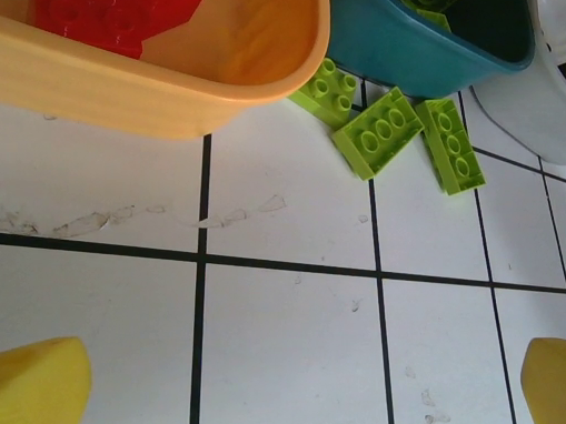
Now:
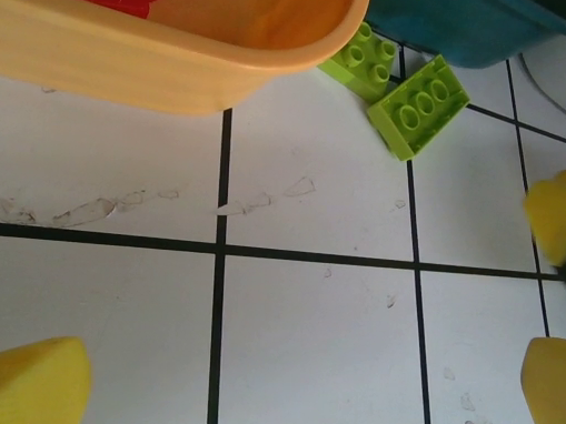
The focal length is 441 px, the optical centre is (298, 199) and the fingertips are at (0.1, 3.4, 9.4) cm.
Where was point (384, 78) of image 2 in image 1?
[346, 107]
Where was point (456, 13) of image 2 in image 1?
[407, 53]
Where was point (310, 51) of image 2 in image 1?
[280, 85]
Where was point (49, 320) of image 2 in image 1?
[48, 320]
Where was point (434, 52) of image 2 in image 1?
[391, 85]
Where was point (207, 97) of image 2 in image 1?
[190, 124]
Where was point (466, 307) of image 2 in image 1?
[425, 312]
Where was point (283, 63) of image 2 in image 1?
[256, 96]
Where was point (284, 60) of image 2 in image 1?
[257, 93]
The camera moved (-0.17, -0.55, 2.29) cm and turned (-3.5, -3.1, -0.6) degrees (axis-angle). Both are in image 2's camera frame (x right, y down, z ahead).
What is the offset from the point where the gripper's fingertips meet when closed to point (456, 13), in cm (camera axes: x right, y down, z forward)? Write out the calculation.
Match in image 1: (407, 53)
Lens distortion: small
Without the rotation = (407, 53) rotated by (3.5, 3.1, 0.6) degrees = (437, 21)
Shift in x = 437 - 456 = -19 px
Pixels from centre = 437 - 298 = 139 px
Depth = (focal length * move right - pixels from centre * move ahead) / shift = (441 * (-0.17) - 139 * 2.29) / (-19) = (-74.97 - 318.31) / (-19) = -393.28 / (-19) = 20.7 cm
Right of the camera = (x - centre x) * depth / focal length = (456 - 298) * 20.7 / 441 = 7.4 cm
Down from the camera = (y - centre y) * depth / focal length = (13 - 199) * 20.7 / 441 = -8.7 cm
Offset = (right, down, depth) - fingertips = (7.4, -8.7, 20.7) - (0.1, 3.4, 9.4) = (7.3, -12.1, 11.3) cm
Would closing now pinch that exact spot? no
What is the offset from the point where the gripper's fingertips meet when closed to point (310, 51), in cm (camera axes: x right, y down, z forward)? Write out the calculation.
Match in image 1: (280, 85)
Lens distortion: small
Without the rotation = (280, 85) rotated by (3.5, 3.1, 0.6) degrees = (305, 56)
Shift in x = 305 - 310 = -5 px, too small to triangulate
Depth ~ 12.1 cm
Right of the camera = (x - centre x) * depth / focal length = (310 - 298) * 12.1 / 441 = 0.3 cm
Down from the camera = (y - centre y) * depth / focal length = (51 - 199) * 12.1 / 441 = -4.1 cm
Offset = (right, down, depth) - fingertips = (0.3, -4.1, 12.1) - (0.1, 3.4, 9.4) = (0.2, -7.5, 2.7) cm
Would closing now pinch that exact spot? no
